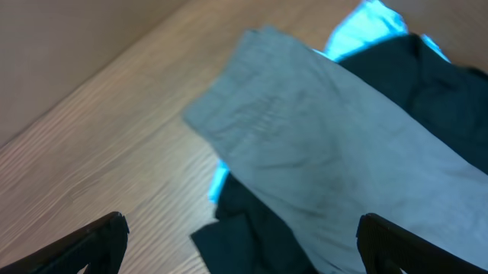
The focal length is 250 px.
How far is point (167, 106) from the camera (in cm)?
45.0
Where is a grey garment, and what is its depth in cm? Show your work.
Position in the image: (325, 149)
Edge pixels: (296, 238), (399, 108)
Apparent size = √((399 - 296)² + (238 - 108)²) = 166 px
Actual size ≈ 25.8 cm
Depth = focal length × actual size / apparent size = 250 × 25.8 / 166 = 38.9 cm
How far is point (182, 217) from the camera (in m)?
0.41
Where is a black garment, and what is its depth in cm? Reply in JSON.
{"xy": [438, 90], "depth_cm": 39.5}
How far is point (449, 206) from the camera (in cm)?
37.3
